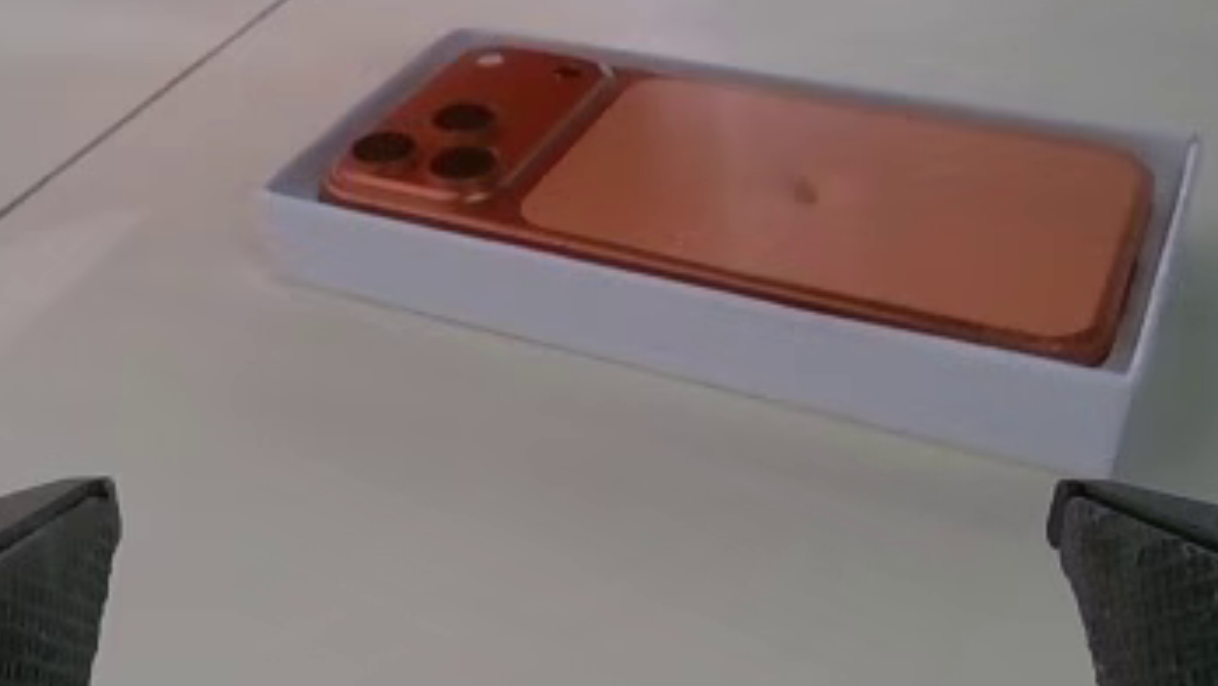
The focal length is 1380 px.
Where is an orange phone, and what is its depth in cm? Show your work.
Position in the image: (904, 215)
Edge pixels: (388, 109), (1136, 262)
Span in the image = sqrt((1136 - 388)^2 + (262 - 109)^2) = 763 px
True span: about 15.5 cm
Depth = focal length * true span / span in the image = 1380 * 15.5 / 763 = 28.0 cm
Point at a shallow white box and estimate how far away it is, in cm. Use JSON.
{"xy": [1023, 407], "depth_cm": 23.2}
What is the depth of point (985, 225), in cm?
25.3
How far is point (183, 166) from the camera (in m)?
0.348
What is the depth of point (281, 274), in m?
0.306
